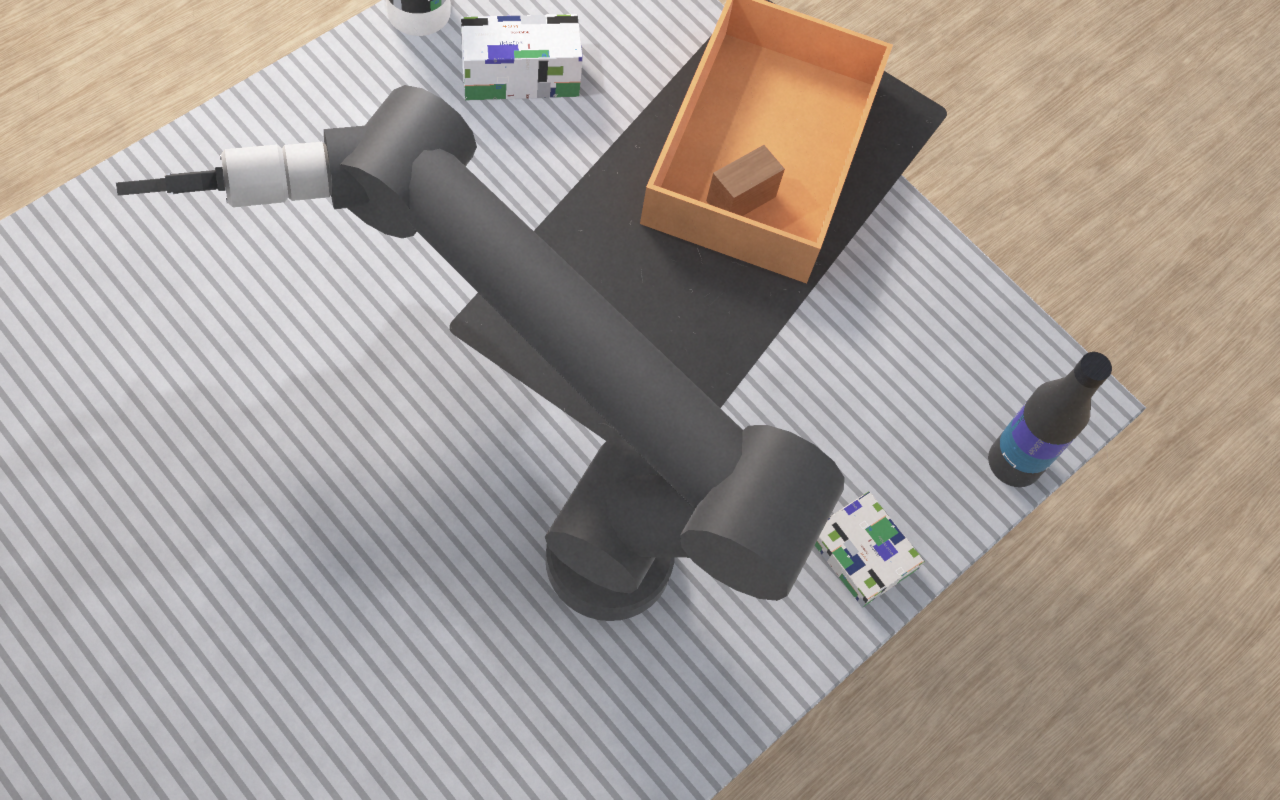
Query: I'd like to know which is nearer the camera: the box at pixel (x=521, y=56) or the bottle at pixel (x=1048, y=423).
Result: bottle
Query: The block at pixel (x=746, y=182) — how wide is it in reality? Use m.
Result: 0.06
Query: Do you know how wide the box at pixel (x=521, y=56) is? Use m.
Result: 0.09
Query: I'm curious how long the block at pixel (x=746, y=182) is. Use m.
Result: 0.09
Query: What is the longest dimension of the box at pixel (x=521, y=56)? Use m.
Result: 0.13
